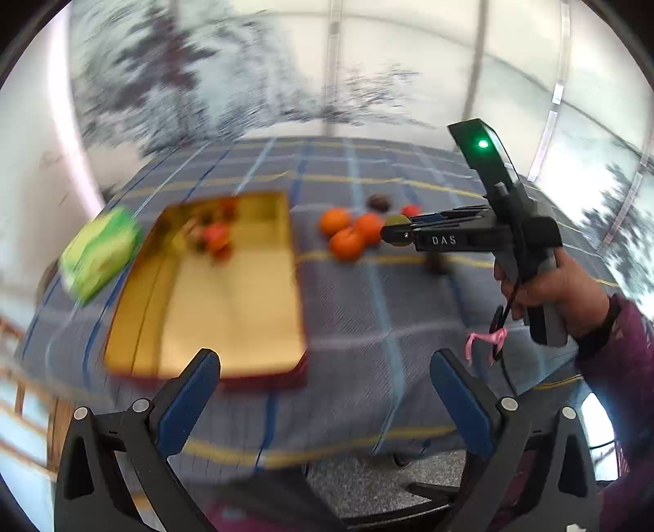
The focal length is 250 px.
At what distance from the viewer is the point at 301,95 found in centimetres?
64.7

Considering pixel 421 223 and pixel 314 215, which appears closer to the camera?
pixel 421 223

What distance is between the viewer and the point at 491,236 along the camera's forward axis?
5.94 inches

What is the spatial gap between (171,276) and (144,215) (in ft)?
0.647

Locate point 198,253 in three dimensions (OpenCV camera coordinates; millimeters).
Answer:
(-162, -32, 293)

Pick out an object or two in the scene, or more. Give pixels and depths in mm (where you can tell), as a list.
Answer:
- tin [229,295]: 252 mm
- green packet [100,256]

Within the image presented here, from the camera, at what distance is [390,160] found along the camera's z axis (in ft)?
1.782

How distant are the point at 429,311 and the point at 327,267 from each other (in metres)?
0.124

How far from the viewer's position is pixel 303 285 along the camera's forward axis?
0.876 feet

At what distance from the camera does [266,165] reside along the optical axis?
48.1 centimetres

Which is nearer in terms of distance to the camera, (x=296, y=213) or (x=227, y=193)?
(x=296, y=213)

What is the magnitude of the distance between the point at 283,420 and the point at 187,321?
137 millimetres

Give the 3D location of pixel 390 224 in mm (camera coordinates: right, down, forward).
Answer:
(68, -56, 256)

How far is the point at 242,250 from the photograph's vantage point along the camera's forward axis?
0.980ft

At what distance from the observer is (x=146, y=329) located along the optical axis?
212mm

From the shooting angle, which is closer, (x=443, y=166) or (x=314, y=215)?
(x=314, y=215)

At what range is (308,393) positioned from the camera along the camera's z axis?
0.620ft

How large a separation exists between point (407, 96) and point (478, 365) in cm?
83.1
